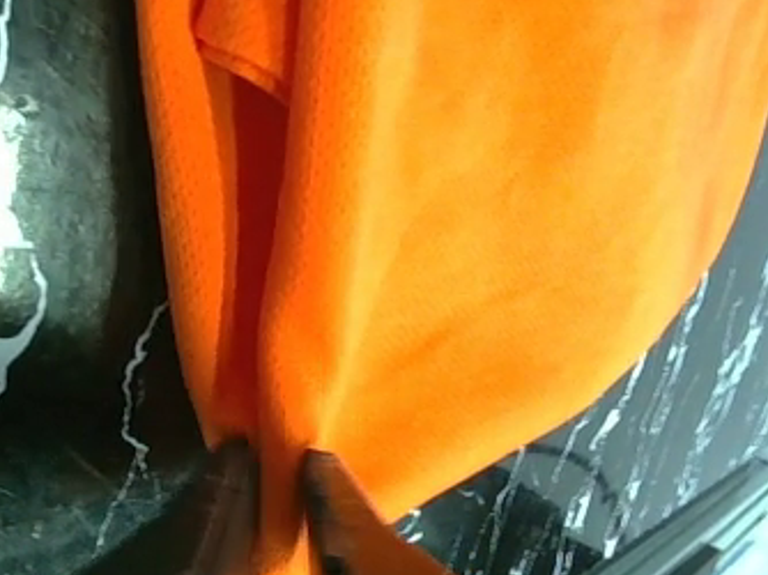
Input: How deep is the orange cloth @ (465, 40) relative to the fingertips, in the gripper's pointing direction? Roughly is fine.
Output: That'd be 2 inches.
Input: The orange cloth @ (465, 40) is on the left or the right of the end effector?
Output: Looks like right.
